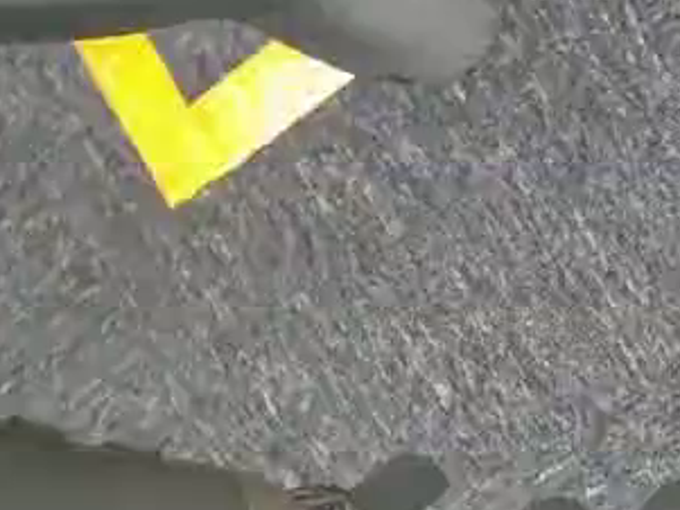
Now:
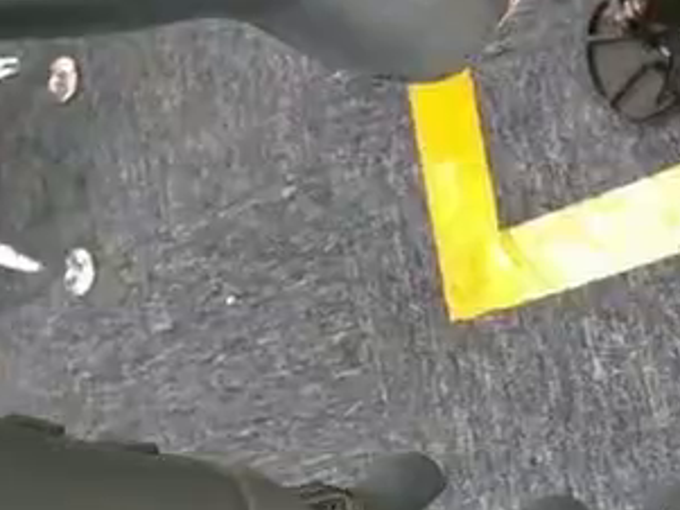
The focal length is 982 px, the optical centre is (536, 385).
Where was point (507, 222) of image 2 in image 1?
[190, 95]
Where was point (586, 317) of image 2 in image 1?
[296, 161]
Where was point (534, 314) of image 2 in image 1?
[248, 175]
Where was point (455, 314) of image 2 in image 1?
[172, 201]
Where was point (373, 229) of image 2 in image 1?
[61, 143]
